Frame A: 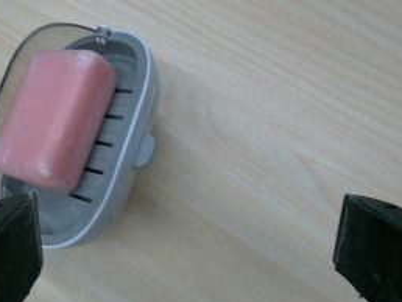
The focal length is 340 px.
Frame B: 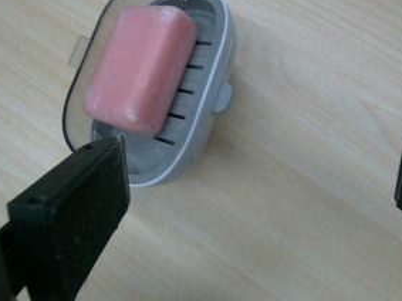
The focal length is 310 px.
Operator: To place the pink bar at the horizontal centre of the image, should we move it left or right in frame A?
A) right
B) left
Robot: A
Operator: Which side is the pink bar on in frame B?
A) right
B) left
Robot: B
